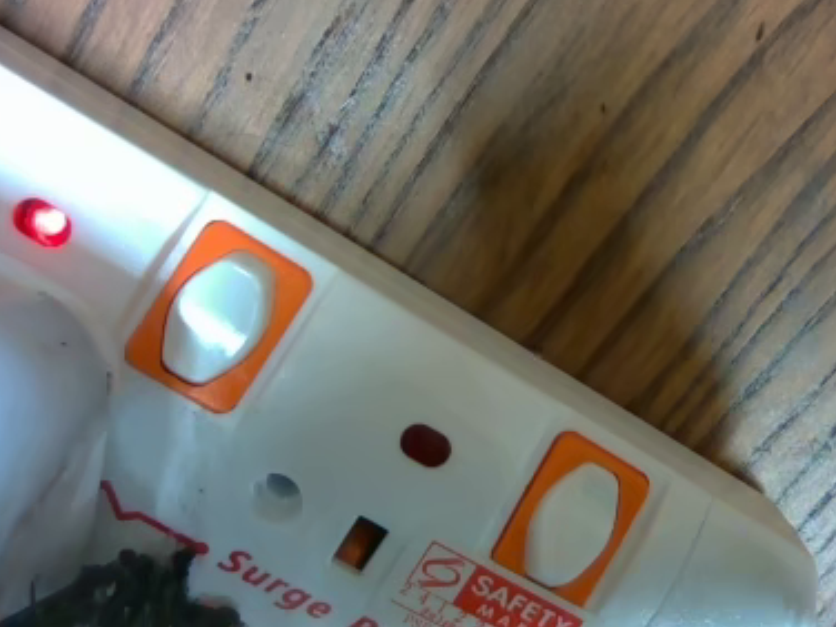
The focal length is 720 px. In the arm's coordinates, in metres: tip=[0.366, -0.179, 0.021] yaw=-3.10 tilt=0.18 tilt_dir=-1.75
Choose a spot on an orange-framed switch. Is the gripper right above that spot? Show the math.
Orange-framed switch: at (581, 470)
Spot straight below the gripper: (524, 566)
Offset right in the picture: about 0.009 m
Offset up in the picture: about 0.013 m
Picture right, in the arm's axes = (cos(yaw), sin(yaw)) = (cos(-3.10), sin(-3.10)) = (-0.999, -0.042)
Picture up, in the arm's axes = (-sin(yaw), cos(yaw)) = (0.042, -0.999)
Move = offset right * picture right + offset up * picture up = 0.009 * (-0.999, -0.042) + 0.013 * (0.042, -0.999) = (-0.008, -0.013) m
Goal = tip + move = (0.366, -0.179) + (-0.008, -0.013) = (0.358, -0.192) m
Length of the move = sqrt((-0.008)^2 + (-0.013)^2) = 0.015 m
Lined up (within 0.02 m)? 0.015 < 0.02, so yes
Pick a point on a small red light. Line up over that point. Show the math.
Small red light: at (41, 221)
Spot straight below the gripper: (524, 566)
Offset right in the picture: about -0.060 m
Offset up in the picture: about 0.048 m
Picture right, in the arm's axes = (cos(yaw), sin(yaw)) = (cos(-3.10), sin(-3.10)) = (-0.999, -0.042)
Picture up, in the arm's axes = (-sin(yaw), cos(yaw)) = (0.042, -0.999)
Move = offset right * picture right + offset up * picture up = -0.060 * (-0.999, -0.042) + 0.048 * (0.042, -0.999) = (0.062, -0.045) m
Goal = tip + move = (0.366, -0.179) + (0.062, -0.045) = (0.428, -0.224) m
Length of the move = sqrt(0.062^2 + (-0.045)^2) = 0.077 m
Lined up before moving (within 0.02 m)? 0.077 >= 0.02, so no
